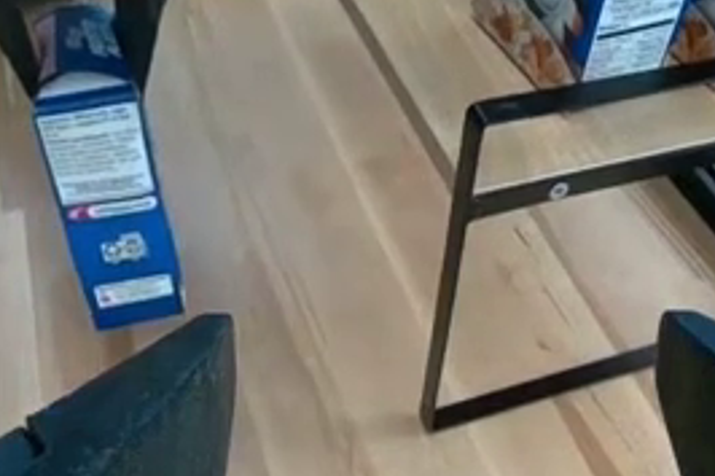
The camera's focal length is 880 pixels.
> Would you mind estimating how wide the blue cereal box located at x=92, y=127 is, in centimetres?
The estimated width of the blue cereal box located at x=92, y=127 is 3.8cm.
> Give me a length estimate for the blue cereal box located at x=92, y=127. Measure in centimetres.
The longest visible dimension of the blue cereal box located at x=92, y=127 is 14.2cm.
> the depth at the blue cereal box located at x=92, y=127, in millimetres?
The blue cereal box located at x=92, y=127 appears at a camera distance of 333mm.
